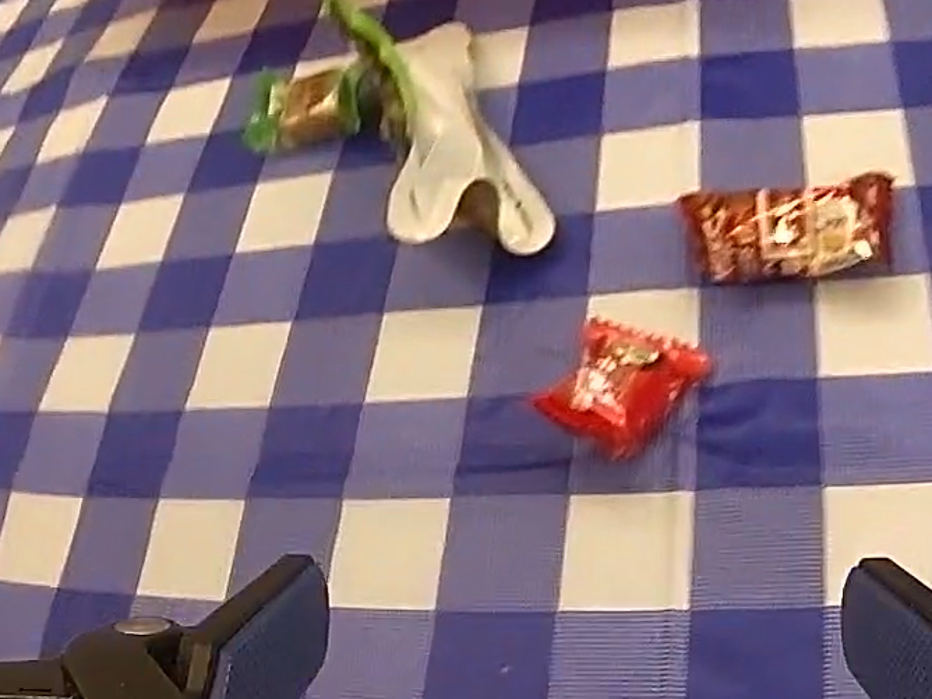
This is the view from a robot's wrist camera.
**Is a left pan the correct fix for the red snack packet near column 628, row 376 being off-centre?**
No

**To group a napkin with the red snack packet near column 628, row 376, which side of the photo, right or left, should it be placed on?**
Right

